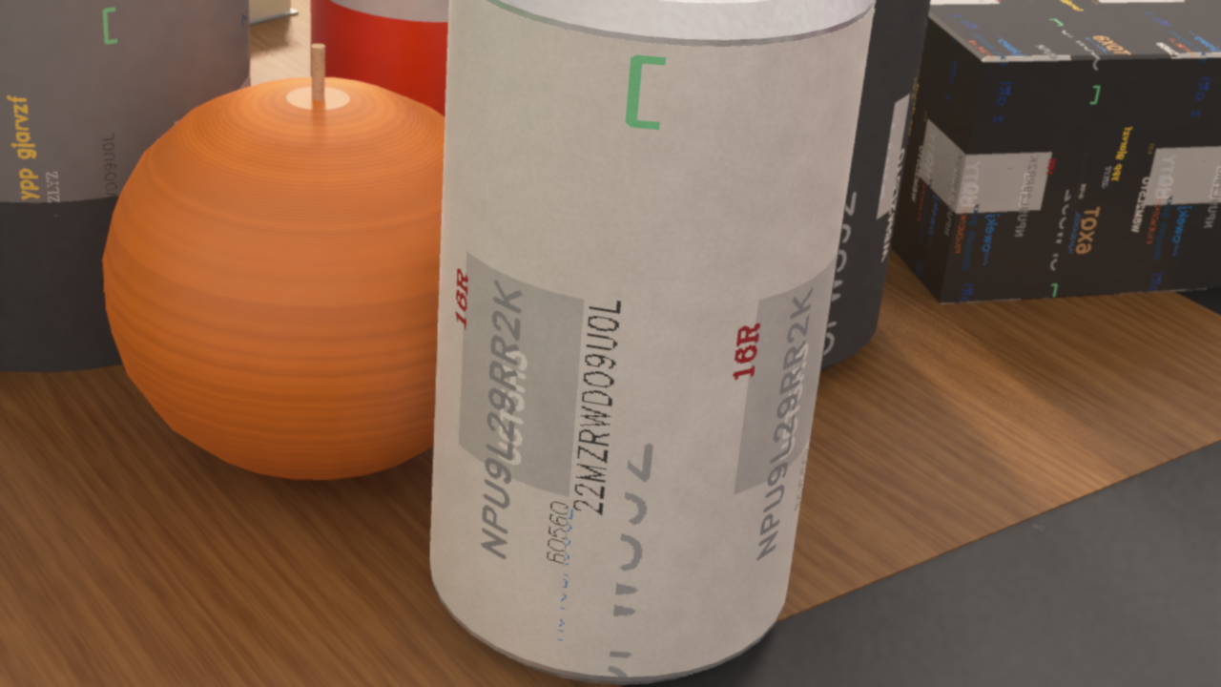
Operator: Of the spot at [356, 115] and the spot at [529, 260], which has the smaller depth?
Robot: spot at [529, 260]
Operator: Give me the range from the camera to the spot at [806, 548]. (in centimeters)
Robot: 35.7
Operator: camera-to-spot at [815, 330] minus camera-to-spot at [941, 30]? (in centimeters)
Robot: -14.6
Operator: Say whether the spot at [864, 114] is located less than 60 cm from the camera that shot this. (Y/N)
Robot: Y
